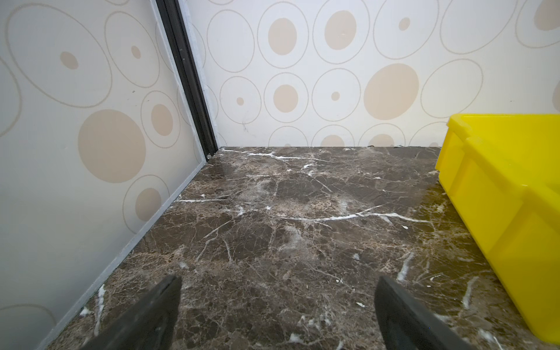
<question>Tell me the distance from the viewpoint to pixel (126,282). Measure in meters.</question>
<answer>Looks like 0.229 meters.</answer>
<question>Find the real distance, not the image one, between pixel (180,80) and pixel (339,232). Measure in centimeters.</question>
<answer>Straight line: 44.1 centimeters.</answer>
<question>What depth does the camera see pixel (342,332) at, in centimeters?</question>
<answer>That's 17.3 centimeters.</answer>
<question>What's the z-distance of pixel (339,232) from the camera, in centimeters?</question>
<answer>Pixel (339,232) sits about 25.9 centimeters away.</answer>
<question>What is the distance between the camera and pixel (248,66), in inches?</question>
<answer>The depth is 17.1 inches.</answer>
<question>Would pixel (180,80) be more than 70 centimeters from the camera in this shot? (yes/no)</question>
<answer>No</answer>
